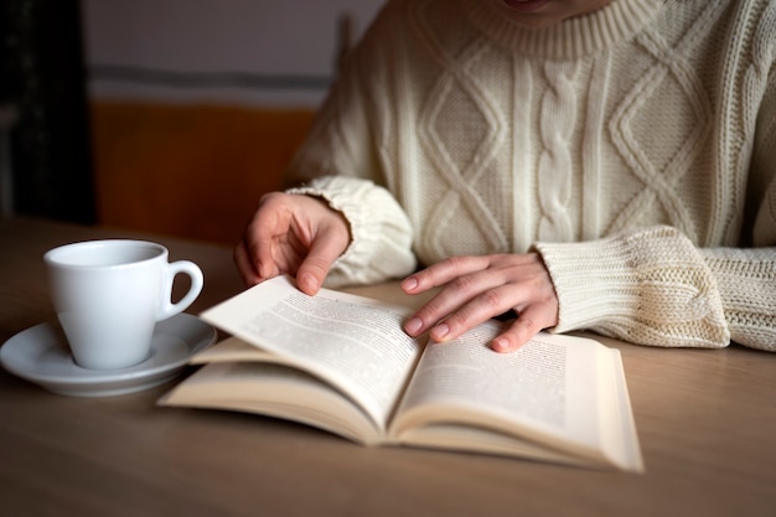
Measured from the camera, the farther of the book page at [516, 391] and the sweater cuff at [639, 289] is the sweater cuff.
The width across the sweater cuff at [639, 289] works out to 80 millimetres.
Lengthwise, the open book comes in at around 247 millimetres.
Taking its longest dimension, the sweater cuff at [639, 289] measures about 138 millimetres.
